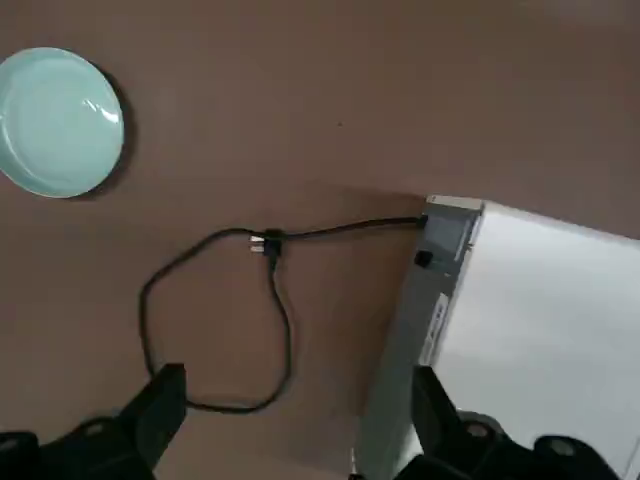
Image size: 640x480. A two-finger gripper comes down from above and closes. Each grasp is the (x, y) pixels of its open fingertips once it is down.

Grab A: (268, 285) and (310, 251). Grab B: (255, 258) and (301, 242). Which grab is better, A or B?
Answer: B

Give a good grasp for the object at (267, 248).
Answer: [[261, 260], [291, 252]]

